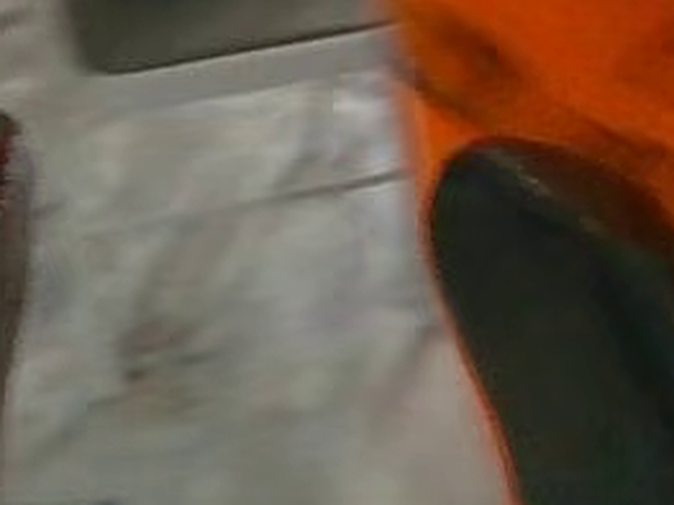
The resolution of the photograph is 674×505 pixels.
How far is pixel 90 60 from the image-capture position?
39.59 inches

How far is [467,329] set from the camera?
3.95 inches

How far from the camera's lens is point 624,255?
0.264ft

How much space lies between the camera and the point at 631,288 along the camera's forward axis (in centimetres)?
7.8

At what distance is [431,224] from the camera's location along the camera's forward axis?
0.11 meters

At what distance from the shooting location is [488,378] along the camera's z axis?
0.10 m
